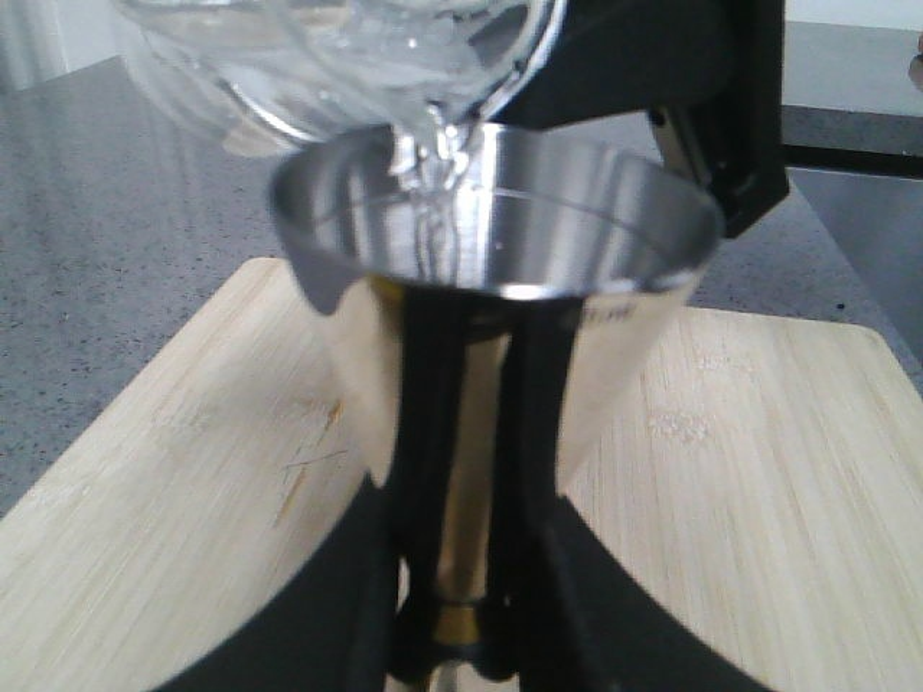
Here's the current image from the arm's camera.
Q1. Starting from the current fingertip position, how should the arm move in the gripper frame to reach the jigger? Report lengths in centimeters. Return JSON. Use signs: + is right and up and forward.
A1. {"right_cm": 0.2, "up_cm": 4.4, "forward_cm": -3.7}

